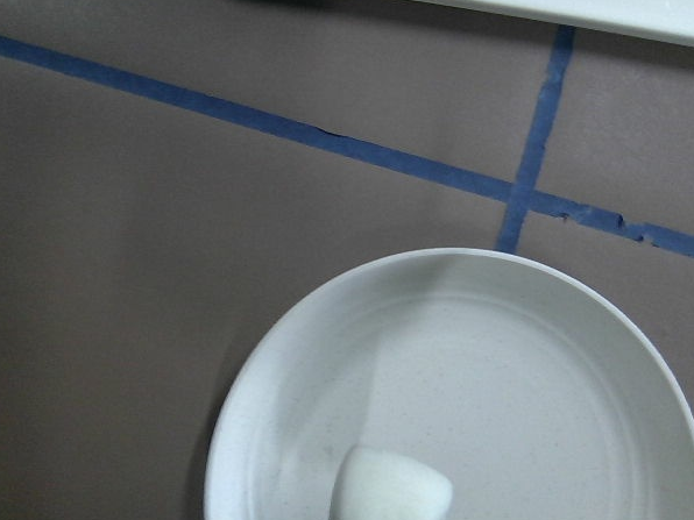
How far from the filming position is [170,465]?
0.815 ft

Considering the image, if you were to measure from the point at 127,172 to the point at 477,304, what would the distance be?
7.06 inches

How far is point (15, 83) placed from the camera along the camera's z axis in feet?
0.899

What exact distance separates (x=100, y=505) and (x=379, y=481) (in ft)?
0.518

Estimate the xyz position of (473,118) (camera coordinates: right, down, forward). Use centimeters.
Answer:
(6.1, -6.8, 26.3)

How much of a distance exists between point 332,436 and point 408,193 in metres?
0.118

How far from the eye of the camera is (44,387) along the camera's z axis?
0.837ft

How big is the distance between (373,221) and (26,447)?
19.5cm

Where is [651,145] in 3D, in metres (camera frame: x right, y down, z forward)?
(0.144, -0.054, 0.257)

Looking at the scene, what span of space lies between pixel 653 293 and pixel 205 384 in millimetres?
211

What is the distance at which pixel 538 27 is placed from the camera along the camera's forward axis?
0.876ft

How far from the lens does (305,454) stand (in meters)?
0.241

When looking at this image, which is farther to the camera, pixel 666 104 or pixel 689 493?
pixel 666 104

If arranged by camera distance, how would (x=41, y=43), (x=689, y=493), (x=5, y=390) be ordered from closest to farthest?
(x=689, y=493)
(x=5, y=390)
(x=41, y=43)

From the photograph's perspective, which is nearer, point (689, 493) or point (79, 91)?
point (689, 493)

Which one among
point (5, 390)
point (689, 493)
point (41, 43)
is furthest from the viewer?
point (41, 43)

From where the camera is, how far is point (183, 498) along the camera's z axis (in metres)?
0.246

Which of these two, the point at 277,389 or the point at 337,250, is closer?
the point at 277,389

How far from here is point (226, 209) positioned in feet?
0.859

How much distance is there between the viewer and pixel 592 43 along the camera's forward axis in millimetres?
265

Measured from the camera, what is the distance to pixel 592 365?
9.30 inches

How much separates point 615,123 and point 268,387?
203 mm

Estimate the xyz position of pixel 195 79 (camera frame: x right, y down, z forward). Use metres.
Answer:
(-0.076, -0.090, 0.271)
